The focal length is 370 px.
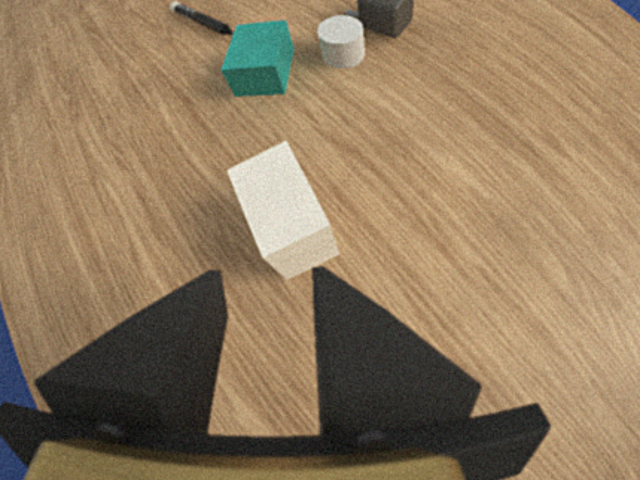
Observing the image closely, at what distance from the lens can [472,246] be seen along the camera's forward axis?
8.54 inches

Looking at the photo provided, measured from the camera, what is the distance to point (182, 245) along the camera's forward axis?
0.244 m

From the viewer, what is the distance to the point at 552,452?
17.0 centimetres

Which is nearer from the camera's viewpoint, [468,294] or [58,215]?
[468,294]

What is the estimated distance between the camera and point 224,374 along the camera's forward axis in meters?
0.214

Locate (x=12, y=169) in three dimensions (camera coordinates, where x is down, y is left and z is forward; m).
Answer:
(-0.077, 0.339, 0.304)

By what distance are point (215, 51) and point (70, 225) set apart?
202mm

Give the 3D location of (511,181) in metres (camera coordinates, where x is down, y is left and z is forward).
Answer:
(-0.039, -0.129, 0.225)

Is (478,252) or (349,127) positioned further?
(349,127)

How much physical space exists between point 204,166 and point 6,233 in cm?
23.5

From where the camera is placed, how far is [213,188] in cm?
25.4

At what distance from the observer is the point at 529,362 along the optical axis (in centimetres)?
19.1

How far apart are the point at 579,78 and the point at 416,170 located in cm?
18.5

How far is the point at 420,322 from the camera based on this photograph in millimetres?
208

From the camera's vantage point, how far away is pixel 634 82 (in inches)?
9.22

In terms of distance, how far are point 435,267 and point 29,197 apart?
0.369m
